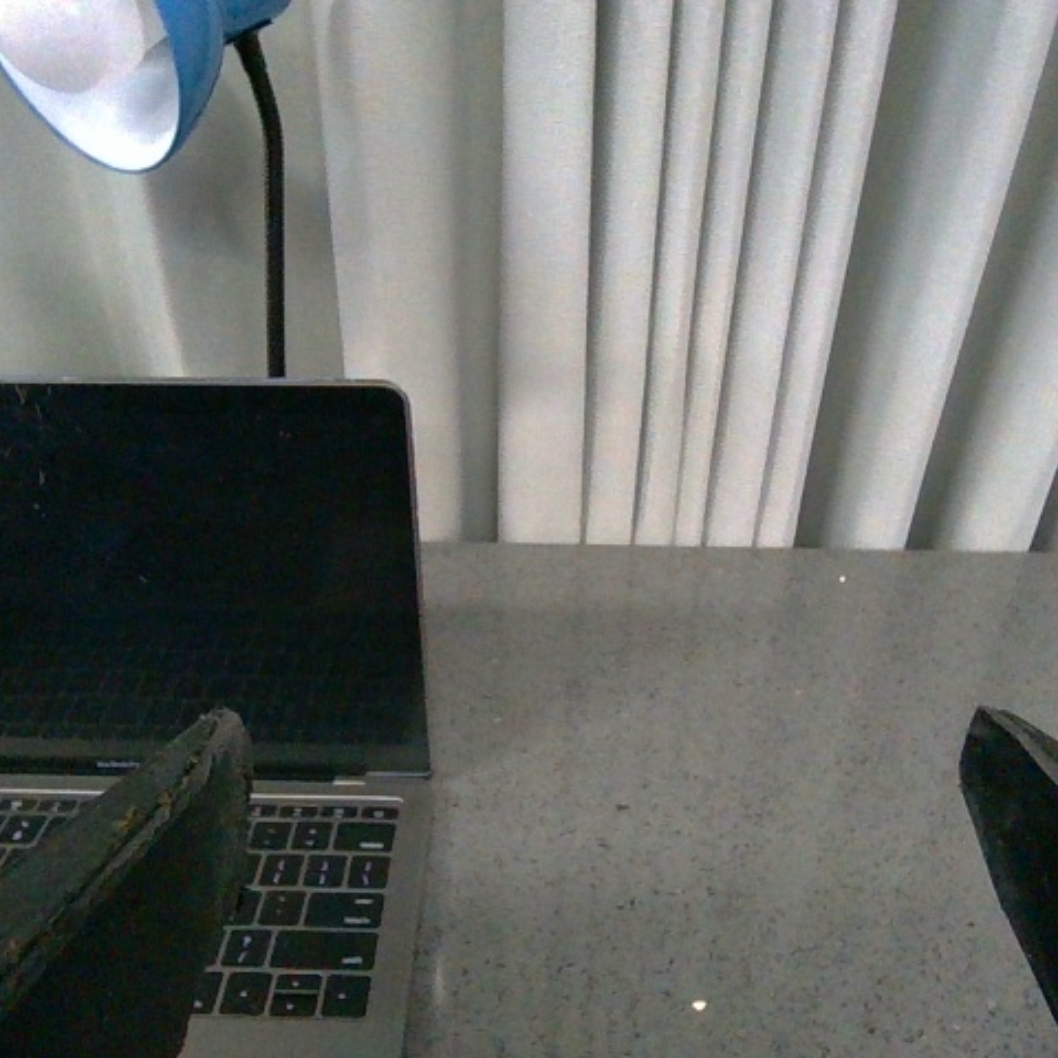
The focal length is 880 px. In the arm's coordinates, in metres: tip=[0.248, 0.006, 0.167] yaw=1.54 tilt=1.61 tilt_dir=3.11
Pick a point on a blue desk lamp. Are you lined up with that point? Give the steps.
Blue desk lamp: pixel (109, 67)
Spot straight below the gripper: below the picture
Offset right in the picture: about -0.170 m
Offset up in the picture: about 0.313 m
Picture right, in the arm's axes = (cos(yaw), sin(yaw)) = (cos(1.54), sin(1.54)) = (0.031, 1.000)
Picture up, in the arm's axes = (-sin(yaw), cos(yaw)) = (-1.000, 0.031)
Move = offset right * picture right + offset up * picture up = -0.170 * (0.031, 1.000) + 0.313 * (-1.000, 0.031) = (-0.318, -0.160) m
Target = tip + move = (0.248, 0.006) + (-0.318, -0.160) = (-0.070, -0.154) m
Distance to move = sqrt((-0.318)^2 + (-0.160)^2) = 0.356 m
Lined up (within 0.02 m)? 0.356 >= 0.02, so no
